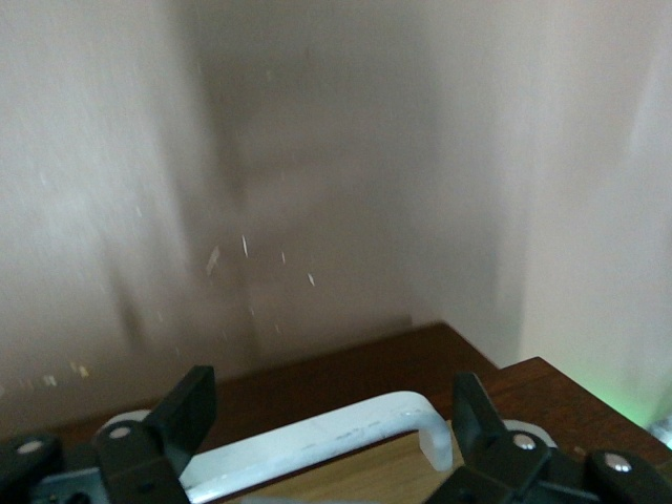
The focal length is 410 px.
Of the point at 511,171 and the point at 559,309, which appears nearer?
the point at 511,171

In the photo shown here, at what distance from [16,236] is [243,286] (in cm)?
12.4

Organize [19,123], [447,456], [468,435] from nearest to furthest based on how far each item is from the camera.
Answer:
[468,435], [447,456], [19,123]

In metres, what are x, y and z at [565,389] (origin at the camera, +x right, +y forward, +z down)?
(0.136, 0.243, 0.080)

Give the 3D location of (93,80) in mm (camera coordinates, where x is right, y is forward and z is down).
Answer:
(-125, 205, -90)

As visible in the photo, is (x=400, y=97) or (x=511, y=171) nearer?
(x=400, y=97)

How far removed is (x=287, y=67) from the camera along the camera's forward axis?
231mm

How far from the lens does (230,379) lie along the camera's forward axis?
28.3cm

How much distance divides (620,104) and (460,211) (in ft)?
0.505

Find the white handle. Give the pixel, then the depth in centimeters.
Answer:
(336, 435), 12.8 centimeters

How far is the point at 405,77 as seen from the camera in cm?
25.4

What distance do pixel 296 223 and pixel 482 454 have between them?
0.183 meters

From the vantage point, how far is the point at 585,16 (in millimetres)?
278

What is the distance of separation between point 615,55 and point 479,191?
141mm

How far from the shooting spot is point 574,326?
378 millimetres

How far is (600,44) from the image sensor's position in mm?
288

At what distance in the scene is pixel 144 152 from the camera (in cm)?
22.3

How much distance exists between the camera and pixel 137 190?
22.7 centimetres
